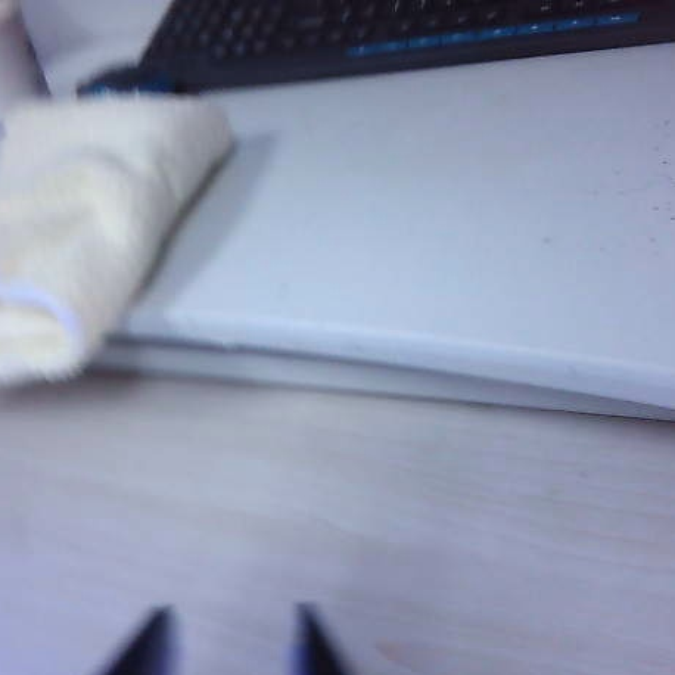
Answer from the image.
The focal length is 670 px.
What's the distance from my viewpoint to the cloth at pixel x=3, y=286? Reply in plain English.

Roughly 310 mm.

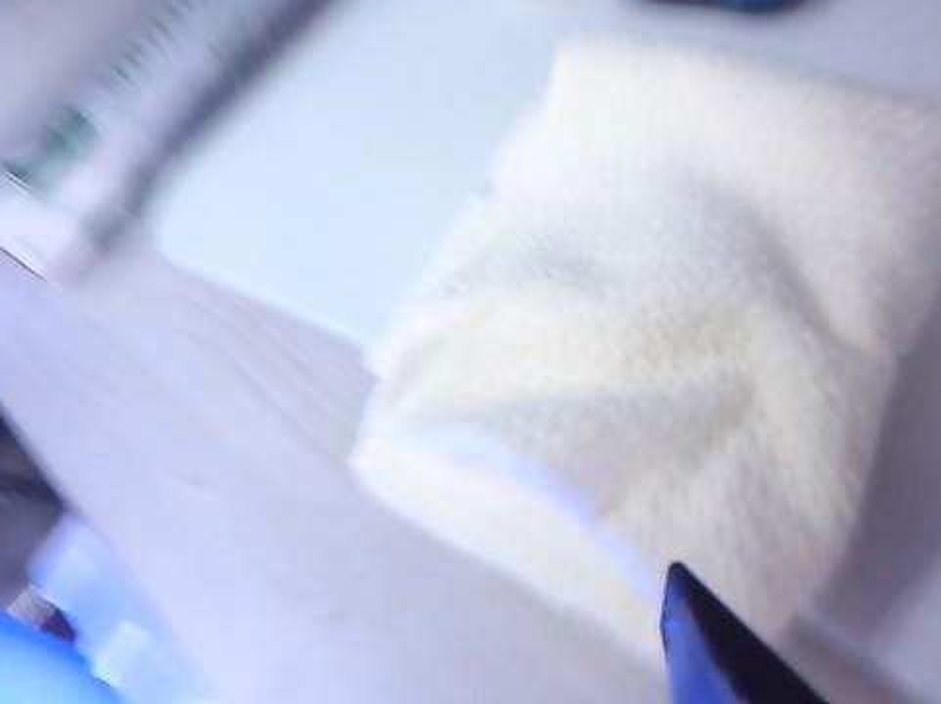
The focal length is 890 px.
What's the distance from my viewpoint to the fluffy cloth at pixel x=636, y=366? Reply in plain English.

Roughly 264 mm.

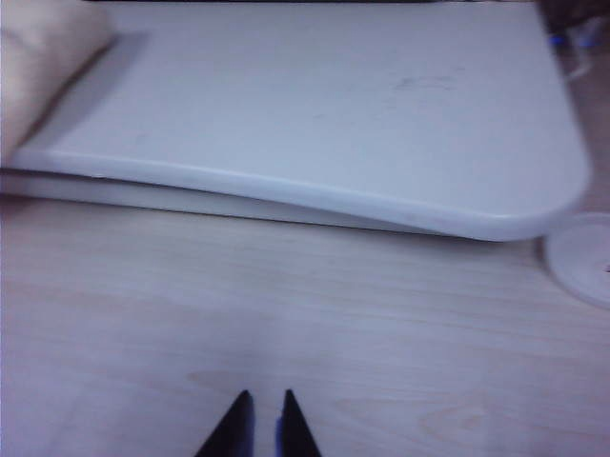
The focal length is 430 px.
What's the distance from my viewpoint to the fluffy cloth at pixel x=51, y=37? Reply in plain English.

Roughly 312 mm.

